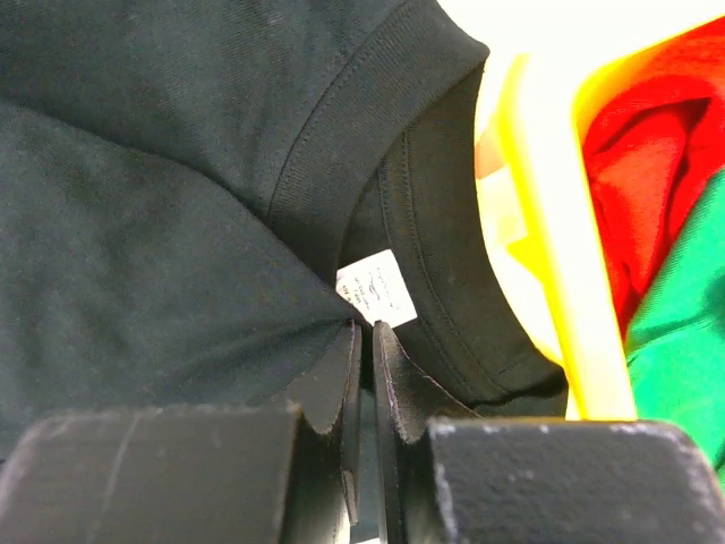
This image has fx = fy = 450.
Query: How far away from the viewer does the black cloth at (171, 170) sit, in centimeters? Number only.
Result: 13.7
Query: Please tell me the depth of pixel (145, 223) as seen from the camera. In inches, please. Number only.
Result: 5.5
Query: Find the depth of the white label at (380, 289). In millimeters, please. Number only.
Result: 156
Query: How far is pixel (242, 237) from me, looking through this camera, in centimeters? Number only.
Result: 14.3
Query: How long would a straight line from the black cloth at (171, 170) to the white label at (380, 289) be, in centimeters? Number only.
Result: 7.7
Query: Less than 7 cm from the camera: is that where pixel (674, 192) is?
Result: No
